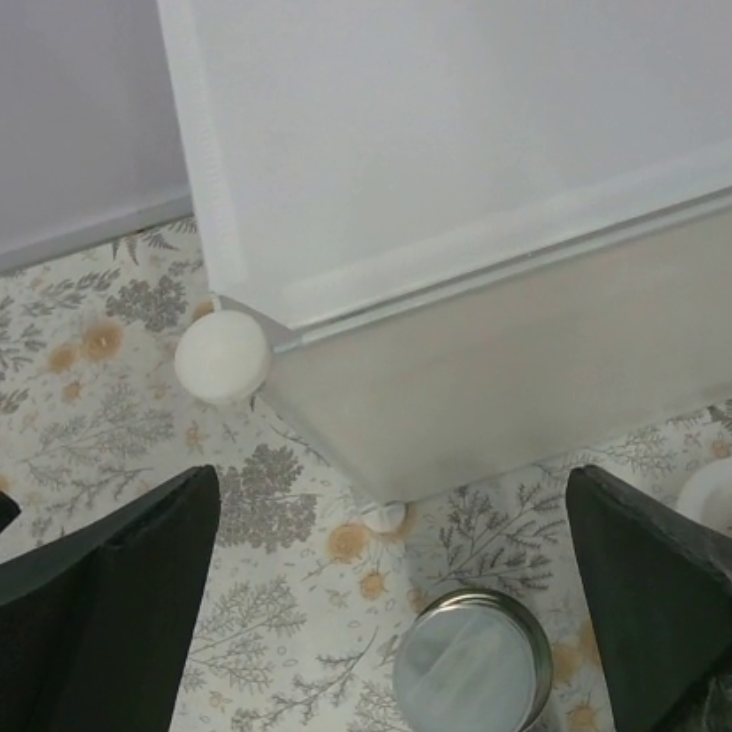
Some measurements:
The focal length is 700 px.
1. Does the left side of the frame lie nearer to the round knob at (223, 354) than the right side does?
yes
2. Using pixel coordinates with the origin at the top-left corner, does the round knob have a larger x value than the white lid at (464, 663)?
no
